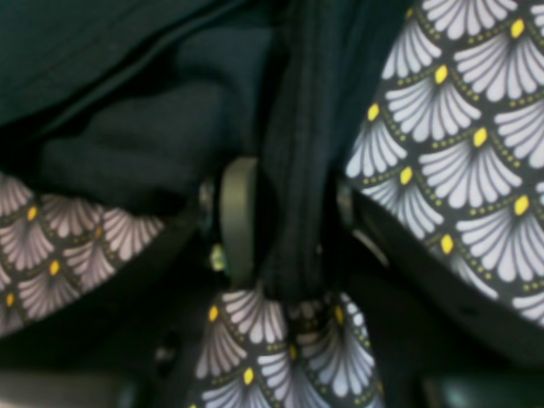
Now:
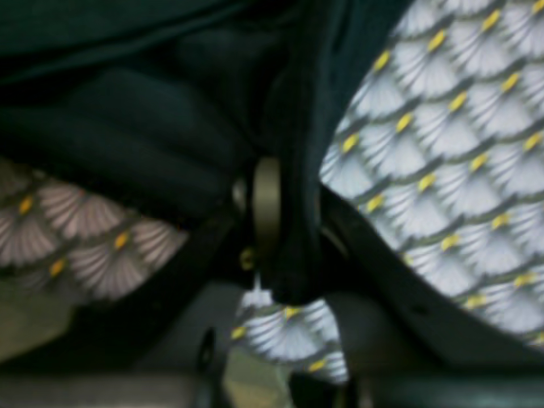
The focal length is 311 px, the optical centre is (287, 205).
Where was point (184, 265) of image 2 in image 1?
on the gripper
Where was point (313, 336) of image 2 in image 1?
out of view
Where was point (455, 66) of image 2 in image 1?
out of view
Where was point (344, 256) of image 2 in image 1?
on the gripper
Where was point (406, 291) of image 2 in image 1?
on the gripper
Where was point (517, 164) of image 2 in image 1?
out of view
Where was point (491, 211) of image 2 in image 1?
out of view
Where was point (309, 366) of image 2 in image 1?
out of view
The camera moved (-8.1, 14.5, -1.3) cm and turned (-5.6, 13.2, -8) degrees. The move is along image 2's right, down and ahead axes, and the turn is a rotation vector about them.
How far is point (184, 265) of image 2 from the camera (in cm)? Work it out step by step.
Match in image 1: it moves with the camera, so can't triangulate
Estimated depth: about 6.8 cm
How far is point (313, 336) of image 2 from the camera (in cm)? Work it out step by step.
Match in image 1: out of view, so can't triangulate
Estimated depth: about 13.6 cm
